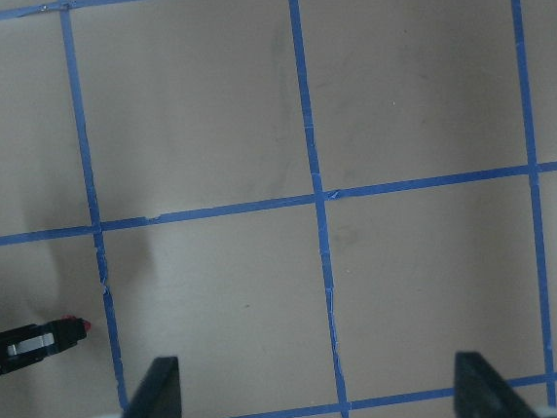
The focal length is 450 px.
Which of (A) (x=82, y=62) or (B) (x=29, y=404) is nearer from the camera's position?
(A) (x=82, y=62)

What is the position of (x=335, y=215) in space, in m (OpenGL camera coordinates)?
(0.062, -0.007, -0.493)

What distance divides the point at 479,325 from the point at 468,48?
0.304 metres

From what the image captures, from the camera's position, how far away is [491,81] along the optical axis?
18.95 inches

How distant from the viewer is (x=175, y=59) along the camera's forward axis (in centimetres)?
47.6

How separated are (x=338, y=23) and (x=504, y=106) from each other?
0.656 feet

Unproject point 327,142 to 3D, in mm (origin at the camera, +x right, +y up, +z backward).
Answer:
(53, 71, -486)

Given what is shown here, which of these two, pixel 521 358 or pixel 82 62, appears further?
pixel 521 358

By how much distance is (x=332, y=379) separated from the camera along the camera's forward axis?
1.670 feet

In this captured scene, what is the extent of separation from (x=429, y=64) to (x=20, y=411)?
1.938 ft

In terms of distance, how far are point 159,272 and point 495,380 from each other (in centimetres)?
41.8

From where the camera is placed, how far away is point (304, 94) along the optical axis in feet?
1.578

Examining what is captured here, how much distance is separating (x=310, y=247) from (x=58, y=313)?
286mm

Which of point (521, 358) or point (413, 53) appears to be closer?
point (413, 53)

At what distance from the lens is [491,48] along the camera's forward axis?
47.8cm

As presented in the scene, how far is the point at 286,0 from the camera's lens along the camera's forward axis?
472mm

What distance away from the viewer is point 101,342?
1.647ft

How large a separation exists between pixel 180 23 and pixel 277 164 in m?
0.179

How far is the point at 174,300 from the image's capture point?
0.499 meters

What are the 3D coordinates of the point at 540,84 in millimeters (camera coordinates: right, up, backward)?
(282, 134, -482)

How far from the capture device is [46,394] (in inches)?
19.93
